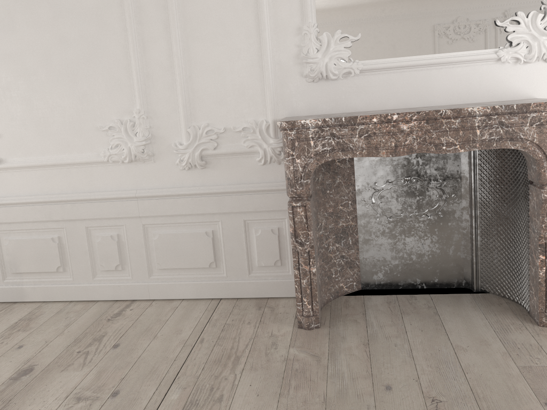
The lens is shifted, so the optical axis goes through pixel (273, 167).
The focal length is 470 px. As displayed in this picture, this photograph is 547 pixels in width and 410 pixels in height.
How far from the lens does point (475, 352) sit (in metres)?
2.43

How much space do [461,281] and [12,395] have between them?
2.74m

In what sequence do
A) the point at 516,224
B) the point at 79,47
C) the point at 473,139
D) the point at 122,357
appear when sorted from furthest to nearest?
1. the point at 79,47
2. the point at 516,224
3. the point at 122,357
4. the point at 473,139

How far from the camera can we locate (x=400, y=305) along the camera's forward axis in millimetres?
3010

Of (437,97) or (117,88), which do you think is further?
(117,88)

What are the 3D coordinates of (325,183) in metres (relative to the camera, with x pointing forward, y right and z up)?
(3.06, 0.33, -0.11)

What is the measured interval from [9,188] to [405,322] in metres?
2.89

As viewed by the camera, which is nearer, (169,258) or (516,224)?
(516,224)

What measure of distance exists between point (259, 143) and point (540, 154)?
1627 millimetres

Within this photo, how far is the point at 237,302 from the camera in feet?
10.7

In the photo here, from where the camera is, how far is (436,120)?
2509mm

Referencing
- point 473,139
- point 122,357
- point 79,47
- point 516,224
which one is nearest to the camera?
point 473,139

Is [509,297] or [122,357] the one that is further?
[509,297]

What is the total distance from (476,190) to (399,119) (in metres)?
0.90

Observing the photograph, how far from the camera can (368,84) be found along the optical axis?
2980mm

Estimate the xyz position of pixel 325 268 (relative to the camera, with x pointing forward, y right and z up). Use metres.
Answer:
(3.10, 0.34, -0.67)

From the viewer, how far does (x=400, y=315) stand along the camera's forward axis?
2.88 meters

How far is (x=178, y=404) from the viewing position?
7.20ft

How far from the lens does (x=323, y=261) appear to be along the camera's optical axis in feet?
10.1

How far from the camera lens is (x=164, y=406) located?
2193 mm

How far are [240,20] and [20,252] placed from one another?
7.68 feet

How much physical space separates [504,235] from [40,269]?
127 inches

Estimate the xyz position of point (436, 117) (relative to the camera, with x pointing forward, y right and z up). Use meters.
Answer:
(2.50, 0.86, 0.26)
